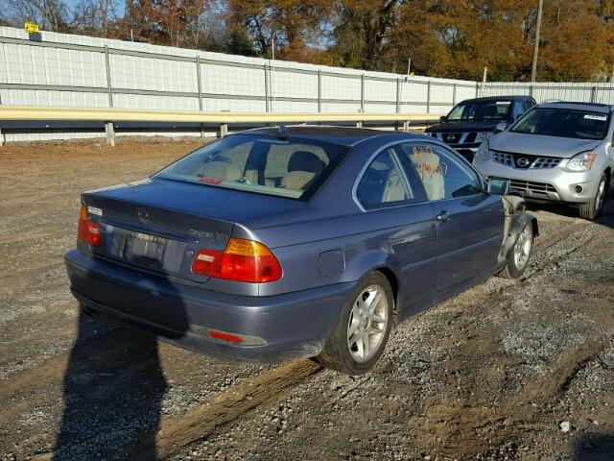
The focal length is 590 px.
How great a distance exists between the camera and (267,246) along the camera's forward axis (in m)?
3.16

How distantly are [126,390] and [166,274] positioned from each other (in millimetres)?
804

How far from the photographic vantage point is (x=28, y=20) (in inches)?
1173

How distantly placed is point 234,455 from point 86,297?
1.47 metres

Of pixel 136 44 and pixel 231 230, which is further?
pixel 136 44

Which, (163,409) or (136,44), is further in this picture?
(136,44)

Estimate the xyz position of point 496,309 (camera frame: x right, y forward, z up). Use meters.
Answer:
(1.67, 5.18, -0.70)

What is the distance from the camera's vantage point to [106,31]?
3444cm

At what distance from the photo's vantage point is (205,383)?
3.68 m

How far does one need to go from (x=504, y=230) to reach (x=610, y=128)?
5219 mm

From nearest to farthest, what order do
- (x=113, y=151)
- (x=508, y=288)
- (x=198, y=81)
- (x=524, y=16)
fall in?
(x=508, y=288) → (x=113, y=151) → (x=198, y=81) → (x=524, y=16)

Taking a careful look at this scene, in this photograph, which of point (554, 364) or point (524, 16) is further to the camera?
point (524, 16)

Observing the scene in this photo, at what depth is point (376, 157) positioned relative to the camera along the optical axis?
4.09m

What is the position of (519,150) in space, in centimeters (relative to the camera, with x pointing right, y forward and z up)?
(325, 902, 122)

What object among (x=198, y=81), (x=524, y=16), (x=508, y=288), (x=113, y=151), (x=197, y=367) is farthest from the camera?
(x=524, y=16)

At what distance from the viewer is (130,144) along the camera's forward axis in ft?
55.0

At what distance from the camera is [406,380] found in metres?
3.82

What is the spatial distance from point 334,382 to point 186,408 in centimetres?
95

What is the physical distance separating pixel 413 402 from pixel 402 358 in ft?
2.04

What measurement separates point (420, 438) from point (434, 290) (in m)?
1.45

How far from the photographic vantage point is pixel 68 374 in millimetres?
3740

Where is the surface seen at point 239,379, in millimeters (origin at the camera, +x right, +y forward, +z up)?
(-431, 3760, -951)

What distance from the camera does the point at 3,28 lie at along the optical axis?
14.7 m
